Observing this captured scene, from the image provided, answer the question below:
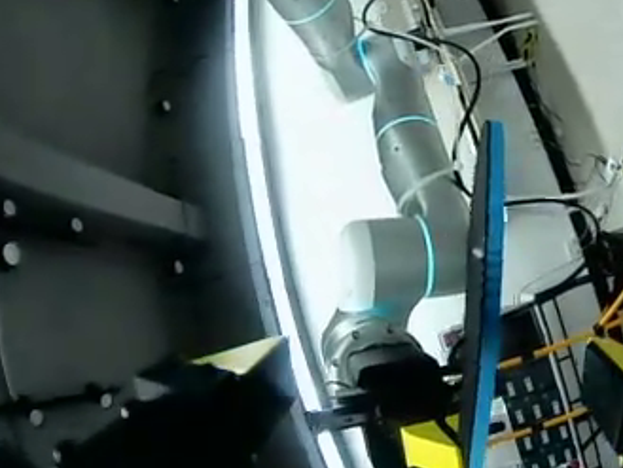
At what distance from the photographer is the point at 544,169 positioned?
110.94 inches

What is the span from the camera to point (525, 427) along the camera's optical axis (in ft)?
7.070

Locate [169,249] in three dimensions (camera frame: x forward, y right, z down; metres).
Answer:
(3.244, -1.222, 0.140)

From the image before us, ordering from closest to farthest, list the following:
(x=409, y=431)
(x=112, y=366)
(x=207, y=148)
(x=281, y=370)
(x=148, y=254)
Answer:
1. (x=281, y=370)
2. (x=409, y=431)
3. (x=112, y=366)
4. (x=148, y=254)
5. (x=207, y=148)

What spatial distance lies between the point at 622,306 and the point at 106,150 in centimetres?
372.7

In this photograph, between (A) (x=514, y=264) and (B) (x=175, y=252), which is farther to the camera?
(B) (x=175, y=252)

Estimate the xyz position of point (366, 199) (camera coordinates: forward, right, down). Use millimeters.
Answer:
(3239, 449, -279)

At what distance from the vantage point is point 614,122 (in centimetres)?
170.5

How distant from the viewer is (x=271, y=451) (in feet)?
10.115

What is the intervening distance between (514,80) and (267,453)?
392.2 centimetres

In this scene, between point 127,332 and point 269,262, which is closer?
point 127,332

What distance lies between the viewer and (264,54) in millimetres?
3807

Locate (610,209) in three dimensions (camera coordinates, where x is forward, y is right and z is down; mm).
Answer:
(2112, 1969, -142)

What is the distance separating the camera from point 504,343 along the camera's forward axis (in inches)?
91.79

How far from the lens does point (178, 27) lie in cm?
386.2

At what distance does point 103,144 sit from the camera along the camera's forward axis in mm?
2757

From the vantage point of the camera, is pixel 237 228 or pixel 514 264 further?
pixel 237 228

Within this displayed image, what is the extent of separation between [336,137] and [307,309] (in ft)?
4.864

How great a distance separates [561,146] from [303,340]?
8.679ft

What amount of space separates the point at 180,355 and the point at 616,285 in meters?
3.316

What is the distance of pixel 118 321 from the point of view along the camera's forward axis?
2.552 meters

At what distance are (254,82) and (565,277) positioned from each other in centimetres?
334.9

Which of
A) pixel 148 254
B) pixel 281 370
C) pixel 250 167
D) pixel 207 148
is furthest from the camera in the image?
pixel 207 148
